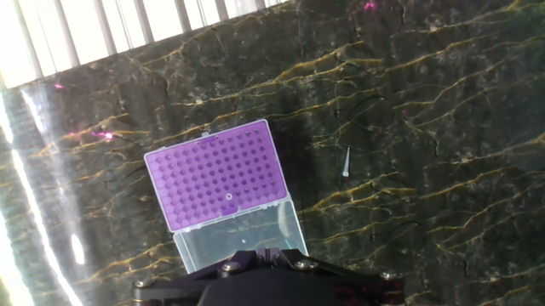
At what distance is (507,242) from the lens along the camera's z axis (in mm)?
445

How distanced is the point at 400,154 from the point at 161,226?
0.902 ft

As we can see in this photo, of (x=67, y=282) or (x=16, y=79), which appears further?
(x=67, y=282)

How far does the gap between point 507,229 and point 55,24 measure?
1.767ft

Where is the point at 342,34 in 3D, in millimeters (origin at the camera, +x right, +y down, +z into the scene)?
(71, -120, 403)

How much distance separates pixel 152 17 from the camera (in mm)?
395

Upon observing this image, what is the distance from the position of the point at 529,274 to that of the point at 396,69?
289 millimetres

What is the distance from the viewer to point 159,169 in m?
0.370

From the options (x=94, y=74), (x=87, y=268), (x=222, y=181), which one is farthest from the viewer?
(x=87, y=268)

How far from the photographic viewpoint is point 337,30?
15.84 inches

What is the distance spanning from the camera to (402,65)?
0.410 m

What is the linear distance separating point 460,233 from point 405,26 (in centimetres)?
23.9

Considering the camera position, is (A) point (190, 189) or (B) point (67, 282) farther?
(B) point (67, 282)

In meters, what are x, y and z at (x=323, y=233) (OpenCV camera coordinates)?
(0.054, 0.095, 0.433)

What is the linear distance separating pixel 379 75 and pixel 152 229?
11.69 inches

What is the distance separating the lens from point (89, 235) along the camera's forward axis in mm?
421

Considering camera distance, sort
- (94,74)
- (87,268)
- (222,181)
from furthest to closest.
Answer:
(87,268) → (94,74) → (222,181)

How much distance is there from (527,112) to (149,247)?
0.441 meters

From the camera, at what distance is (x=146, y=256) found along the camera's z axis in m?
0.427

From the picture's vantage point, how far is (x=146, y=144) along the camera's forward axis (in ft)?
1.347

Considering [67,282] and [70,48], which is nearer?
[70,48]

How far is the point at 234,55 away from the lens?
40.2cm

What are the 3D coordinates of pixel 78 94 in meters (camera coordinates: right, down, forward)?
(-0.203, -0.057, 0.400)
